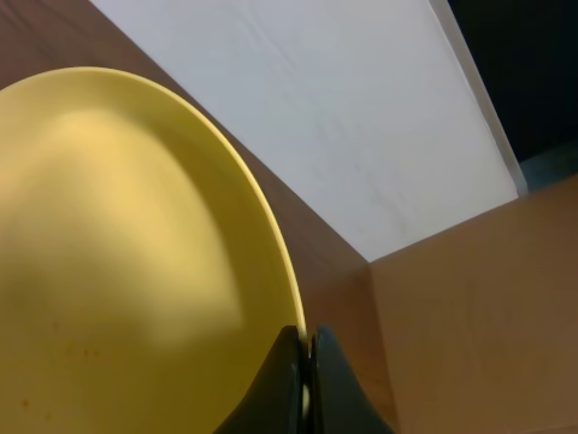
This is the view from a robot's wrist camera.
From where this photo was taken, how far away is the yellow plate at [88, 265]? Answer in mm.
134

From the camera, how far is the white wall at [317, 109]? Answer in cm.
64.5

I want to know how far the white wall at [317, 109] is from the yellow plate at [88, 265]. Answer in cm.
55.9

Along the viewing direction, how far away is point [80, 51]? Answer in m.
0.468

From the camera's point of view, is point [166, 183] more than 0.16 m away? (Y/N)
N

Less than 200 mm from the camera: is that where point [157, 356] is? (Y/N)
Y

